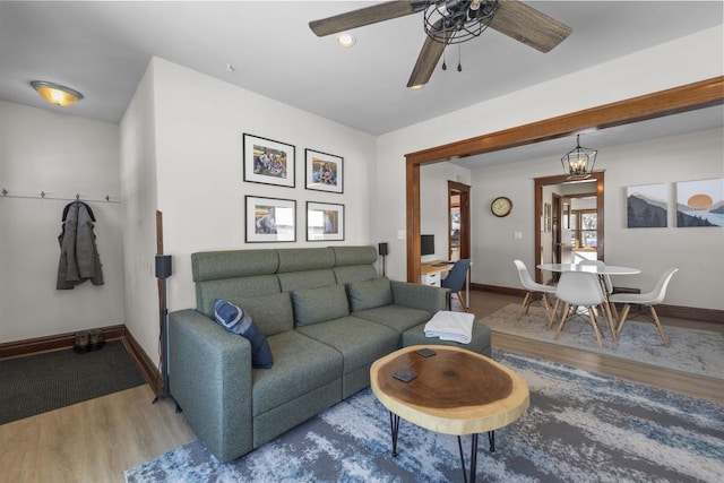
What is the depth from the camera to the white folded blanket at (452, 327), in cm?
232.0
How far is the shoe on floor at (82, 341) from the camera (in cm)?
311.5
